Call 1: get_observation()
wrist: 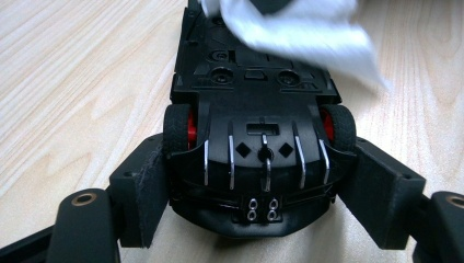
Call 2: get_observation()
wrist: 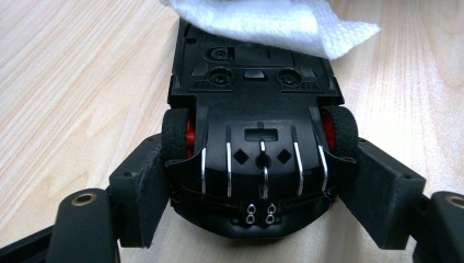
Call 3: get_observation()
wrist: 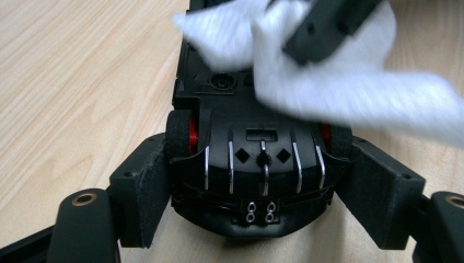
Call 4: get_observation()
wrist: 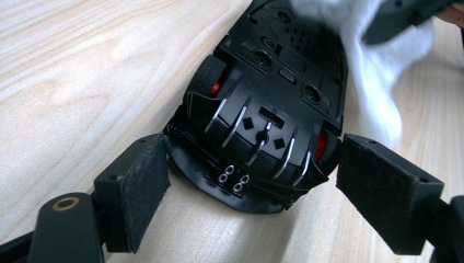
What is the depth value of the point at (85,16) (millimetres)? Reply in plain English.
The depth of the point at (85,16) is 131 mm.
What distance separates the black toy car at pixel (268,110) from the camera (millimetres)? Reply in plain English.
By my estimate, the black toy car at pixel (268,110) is 86 mm from the camera.
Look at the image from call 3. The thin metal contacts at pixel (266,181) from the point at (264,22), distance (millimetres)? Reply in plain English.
The point at (264,22) lies at a distance from the thin metal contacts at pixel (266,181) of about 49 mm.
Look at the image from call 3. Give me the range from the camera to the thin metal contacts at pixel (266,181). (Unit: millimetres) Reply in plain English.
In camera coordinates, the thin metal contacts at pixel (266,181) have a depth of 69 mm.
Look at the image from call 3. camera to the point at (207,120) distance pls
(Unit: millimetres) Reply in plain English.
The point at (207,120) appears at a camera distance of 77 mm.
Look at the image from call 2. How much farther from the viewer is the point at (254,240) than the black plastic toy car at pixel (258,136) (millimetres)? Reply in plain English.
Behind the black plastic toy car at pixel (258,136), at a greater camera distance, sits the point at (254,240), by 27 mm.
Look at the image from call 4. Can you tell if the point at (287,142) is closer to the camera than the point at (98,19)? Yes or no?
yes
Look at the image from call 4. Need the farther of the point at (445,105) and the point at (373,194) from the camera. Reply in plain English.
Measured from the camera, the farther of the point at (445,105) and the point at (373,194) is the point at (445,105).
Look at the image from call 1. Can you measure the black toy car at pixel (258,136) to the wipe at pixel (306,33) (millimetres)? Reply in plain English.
The segment joining the black toy car at pixel (258,136) and the wipe at pixel (306,33) has a length of 57 mm.
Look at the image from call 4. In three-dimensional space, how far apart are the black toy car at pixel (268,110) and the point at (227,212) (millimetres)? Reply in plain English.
Taking depth into account, the black toy car at pixel (268,110) and the point at (227,212) are 51 mm apart.
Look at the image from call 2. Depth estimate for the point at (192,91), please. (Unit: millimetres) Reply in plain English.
The camera is separated from the point at (192,91) by 82 mm.
